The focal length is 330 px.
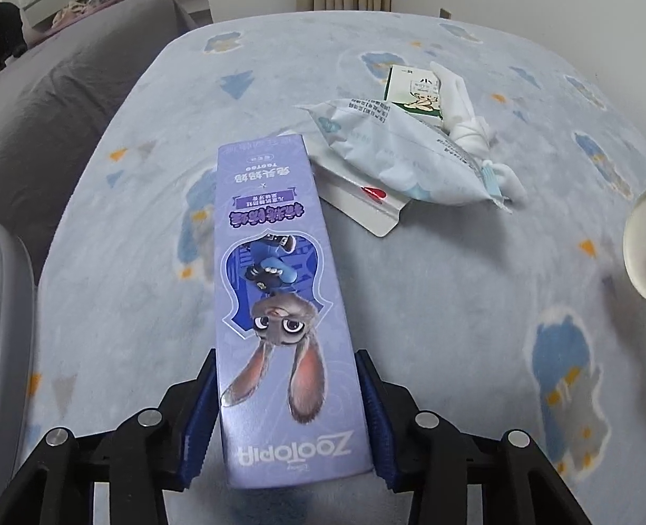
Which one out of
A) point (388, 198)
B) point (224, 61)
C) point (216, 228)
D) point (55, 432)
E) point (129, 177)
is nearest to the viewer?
point (55, 432)

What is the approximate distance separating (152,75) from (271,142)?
26.3 cm

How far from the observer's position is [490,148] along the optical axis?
204 millimetres

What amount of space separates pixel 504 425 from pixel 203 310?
0.145 metres

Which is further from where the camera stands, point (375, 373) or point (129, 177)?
point (129, 177)

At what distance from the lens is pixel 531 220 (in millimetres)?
169

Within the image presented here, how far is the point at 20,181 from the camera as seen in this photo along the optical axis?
1.038 ft

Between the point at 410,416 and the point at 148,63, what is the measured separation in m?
0.969

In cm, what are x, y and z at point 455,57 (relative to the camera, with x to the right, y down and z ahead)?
(16.1, -23.9, 30.0)

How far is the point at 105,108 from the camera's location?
1.697 feet

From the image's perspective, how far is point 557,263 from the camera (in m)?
0.154

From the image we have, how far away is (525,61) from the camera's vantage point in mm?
331

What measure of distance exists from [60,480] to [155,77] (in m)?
0.371

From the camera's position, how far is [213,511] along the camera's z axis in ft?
0.301

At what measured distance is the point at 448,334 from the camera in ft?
0.436

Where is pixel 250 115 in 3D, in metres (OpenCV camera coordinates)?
(-0.052, -0.110, 0.220)

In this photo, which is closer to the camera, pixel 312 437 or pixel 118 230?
pixel 312 437

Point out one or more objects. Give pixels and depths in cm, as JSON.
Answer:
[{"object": "crinkled glossy plastic wrapper", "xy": [398, 150], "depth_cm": 13.8}]
